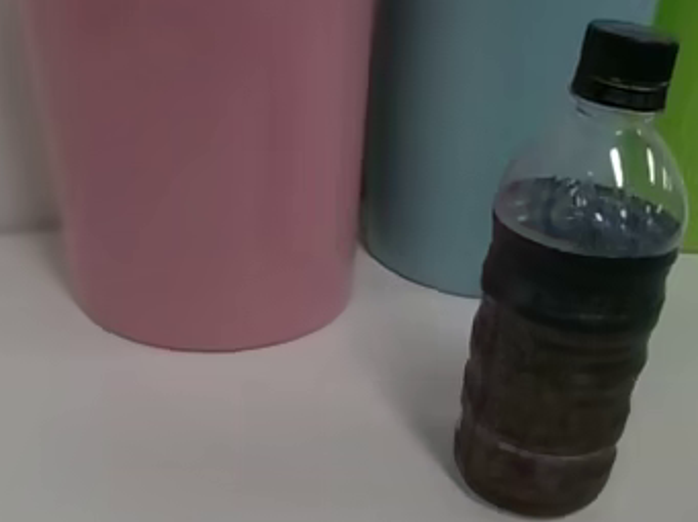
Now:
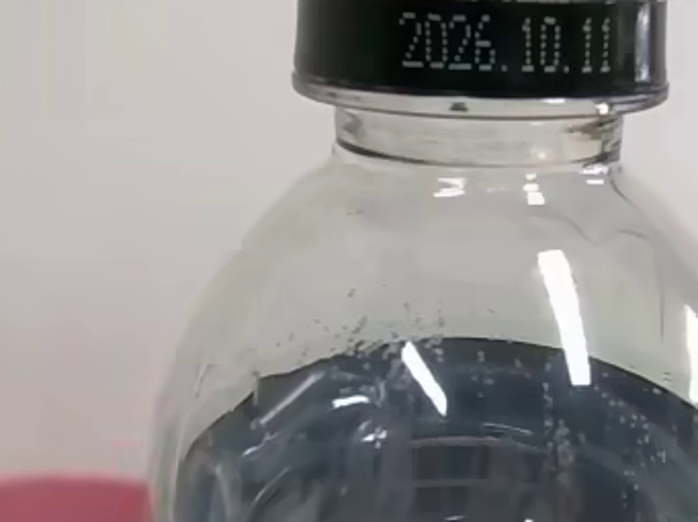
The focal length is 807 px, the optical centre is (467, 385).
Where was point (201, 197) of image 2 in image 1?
out of view
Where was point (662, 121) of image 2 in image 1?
out of view
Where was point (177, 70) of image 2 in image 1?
out of view
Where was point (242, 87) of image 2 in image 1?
out of view
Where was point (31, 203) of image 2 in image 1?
out of view
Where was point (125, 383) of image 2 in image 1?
out of view
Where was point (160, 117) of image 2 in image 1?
out of view
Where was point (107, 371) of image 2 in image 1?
out of view
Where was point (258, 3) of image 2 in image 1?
out of view
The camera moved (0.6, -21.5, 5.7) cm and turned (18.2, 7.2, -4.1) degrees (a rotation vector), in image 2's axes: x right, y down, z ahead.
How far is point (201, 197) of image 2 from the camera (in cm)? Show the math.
Match in image 1: out of view, so can't triangulate
Depth by eye: about 38.0 cm
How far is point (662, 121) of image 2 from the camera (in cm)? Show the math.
Match in image 1: out of view, so can't triangulate
Depth by eye: about 51.6 cm
